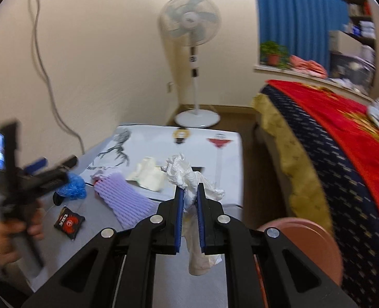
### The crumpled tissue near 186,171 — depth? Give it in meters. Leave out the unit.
0.125

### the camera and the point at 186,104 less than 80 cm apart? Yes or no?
no

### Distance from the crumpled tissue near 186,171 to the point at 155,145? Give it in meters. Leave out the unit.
0.421

